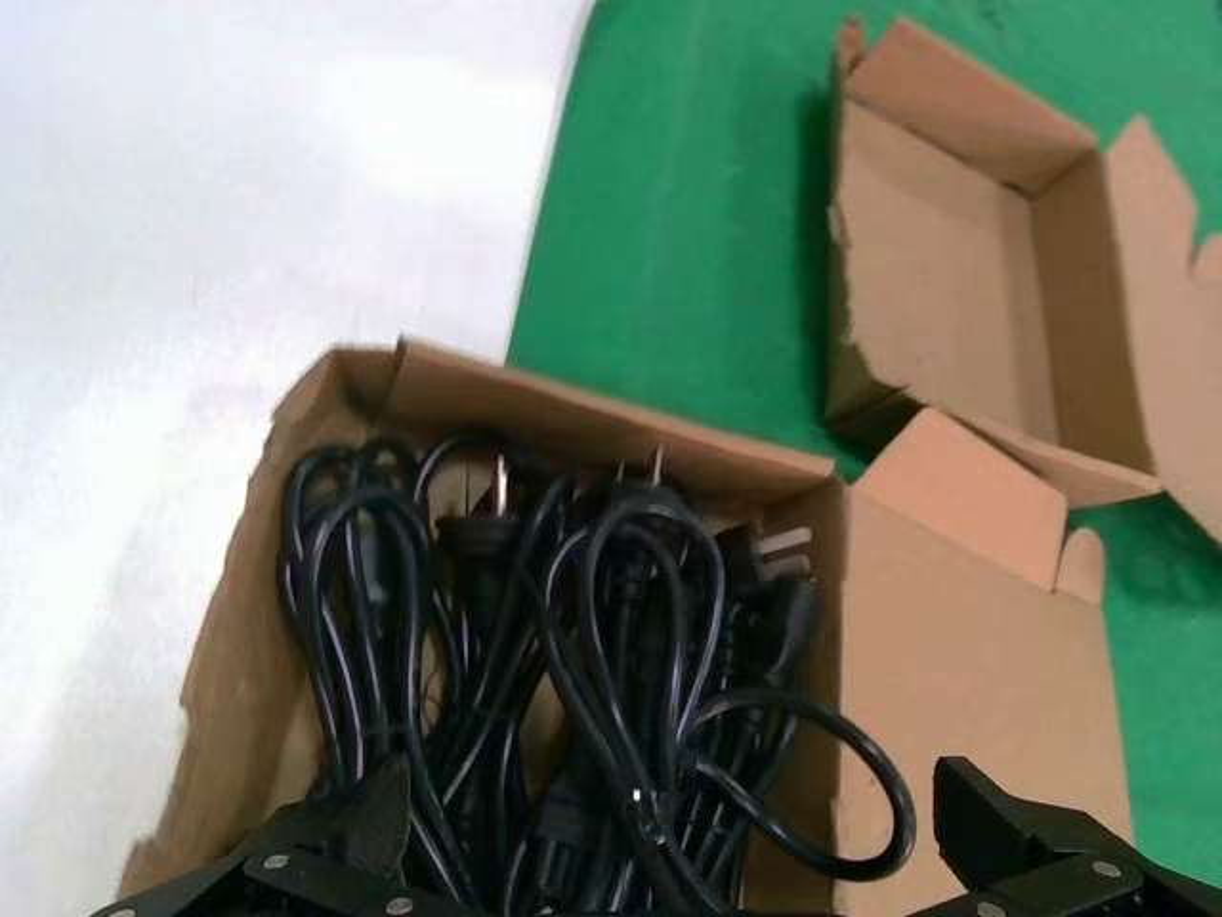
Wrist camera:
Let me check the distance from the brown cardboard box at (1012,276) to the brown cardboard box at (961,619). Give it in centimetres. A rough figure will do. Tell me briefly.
Around 27 centimeters, point to point.
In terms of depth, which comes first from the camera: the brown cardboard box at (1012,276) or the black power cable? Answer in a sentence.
That's the black power cable.
